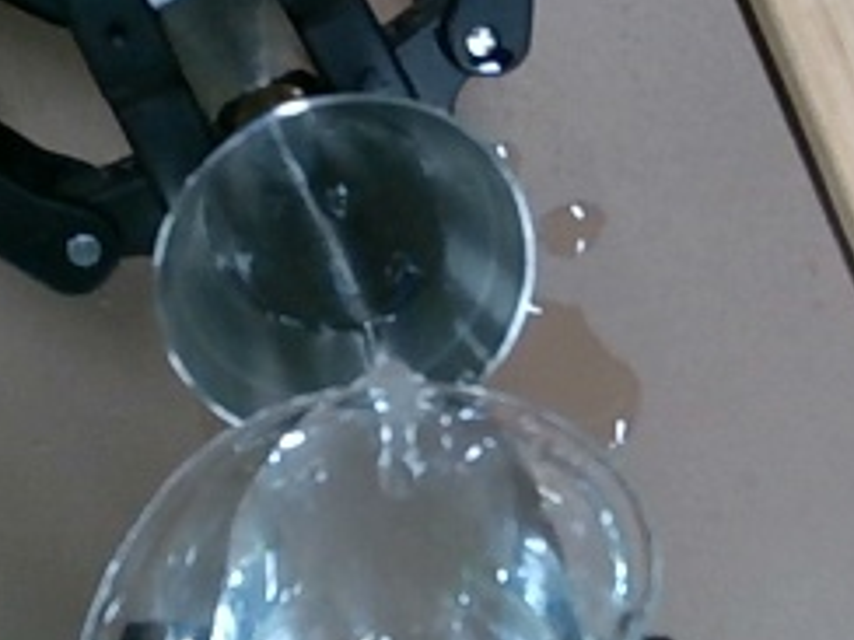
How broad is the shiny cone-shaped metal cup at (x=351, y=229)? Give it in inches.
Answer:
1.7in
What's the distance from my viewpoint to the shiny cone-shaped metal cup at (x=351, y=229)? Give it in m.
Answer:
0.163m
